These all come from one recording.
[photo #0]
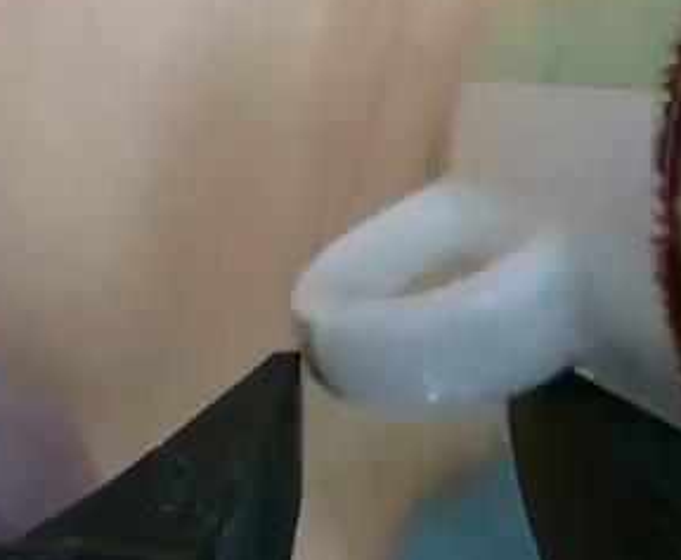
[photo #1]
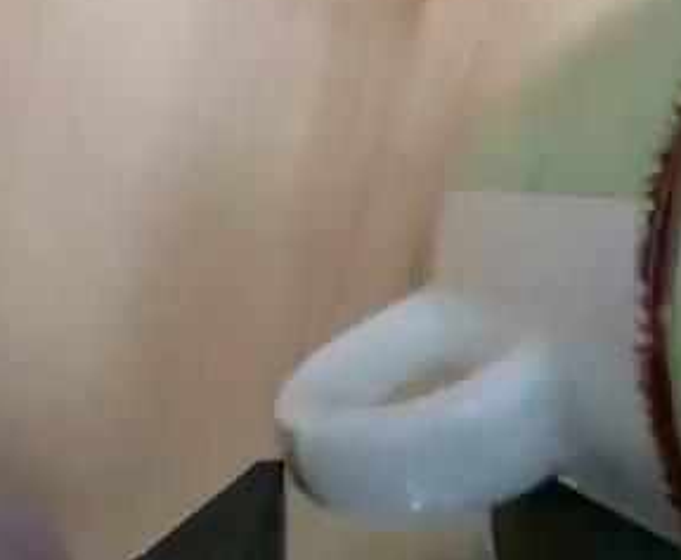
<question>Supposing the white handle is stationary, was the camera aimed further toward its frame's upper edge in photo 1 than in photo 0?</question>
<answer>yes</answer>
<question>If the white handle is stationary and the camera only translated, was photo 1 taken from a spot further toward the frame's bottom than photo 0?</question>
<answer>no</answer>
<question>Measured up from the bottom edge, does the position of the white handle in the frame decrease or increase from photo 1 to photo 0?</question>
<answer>increase</answer>
